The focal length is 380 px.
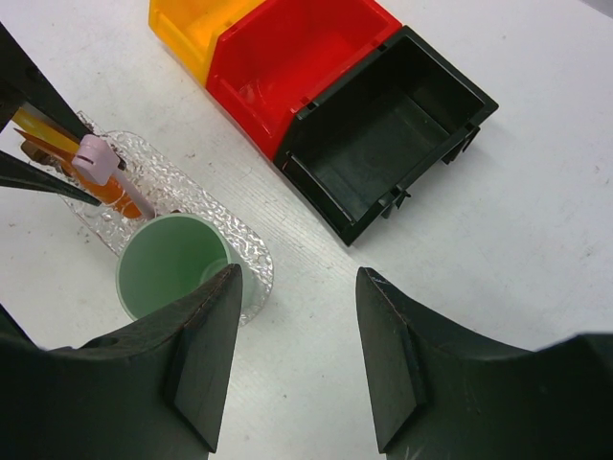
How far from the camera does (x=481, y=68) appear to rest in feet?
1.40

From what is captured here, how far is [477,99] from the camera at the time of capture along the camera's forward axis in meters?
0.34

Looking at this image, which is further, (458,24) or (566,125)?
(458,24)

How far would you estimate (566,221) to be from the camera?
1.244 ft

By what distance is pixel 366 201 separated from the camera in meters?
0.40

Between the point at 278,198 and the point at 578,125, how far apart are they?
333mm

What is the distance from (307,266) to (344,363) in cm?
10.2

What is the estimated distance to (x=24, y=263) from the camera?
42.9 centimetres

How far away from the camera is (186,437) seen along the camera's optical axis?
0.08 meters

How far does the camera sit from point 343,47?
448mm

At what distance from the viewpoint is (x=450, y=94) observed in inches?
14.23

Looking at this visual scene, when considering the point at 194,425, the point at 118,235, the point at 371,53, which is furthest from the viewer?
the point at 118,235

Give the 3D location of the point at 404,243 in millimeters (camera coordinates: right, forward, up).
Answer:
(104, 390, -16)

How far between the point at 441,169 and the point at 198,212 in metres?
0.27

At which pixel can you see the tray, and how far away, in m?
(182,182), 0.428 m

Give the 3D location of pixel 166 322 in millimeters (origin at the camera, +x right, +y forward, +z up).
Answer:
(-32, 88, -22)

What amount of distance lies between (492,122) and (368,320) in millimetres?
375
